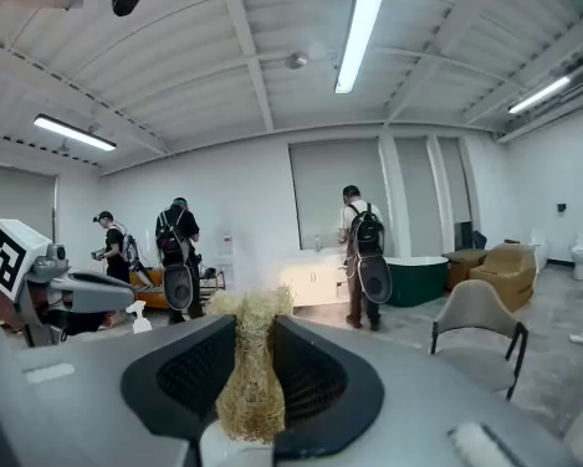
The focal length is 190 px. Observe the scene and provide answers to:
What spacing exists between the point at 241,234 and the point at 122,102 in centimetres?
238.3

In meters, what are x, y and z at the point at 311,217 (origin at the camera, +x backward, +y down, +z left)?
(-2.814, -0.230, -0.299)

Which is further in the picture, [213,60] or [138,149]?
[138,149]

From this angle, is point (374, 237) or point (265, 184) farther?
point (265, 184)

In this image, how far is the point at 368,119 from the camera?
2.48 meters

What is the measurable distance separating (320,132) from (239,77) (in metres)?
1.50

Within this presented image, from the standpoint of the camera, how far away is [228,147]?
272.4 cm

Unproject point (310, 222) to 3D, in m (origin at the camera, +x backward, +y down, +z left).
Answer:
(-2.814, -0.156, -0.280)

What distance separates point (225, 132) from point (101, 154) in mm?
2439

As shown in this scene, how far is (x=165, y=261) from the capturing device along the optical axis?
63.82 inches

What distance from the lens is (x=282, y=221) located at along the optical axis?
2.74m

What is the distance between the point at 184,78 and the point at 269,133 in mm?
1432

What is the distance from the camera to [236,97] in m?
1.90

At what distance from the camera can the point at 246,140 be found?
8.924ft

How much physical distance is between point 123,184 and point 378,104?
15.513 feet

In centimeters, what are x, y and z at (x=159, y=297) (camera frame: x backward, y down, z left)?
(-235.9, 101.7, 197.1)

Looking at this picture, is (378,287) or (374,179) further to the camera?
(374,179)

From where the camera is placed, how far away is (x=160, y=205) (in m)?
2.75

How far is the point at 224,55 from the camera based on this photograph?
1.24 m

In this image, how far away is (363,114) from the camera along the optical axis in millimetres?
2476

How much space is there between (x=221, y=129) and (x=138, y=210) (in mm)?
2146
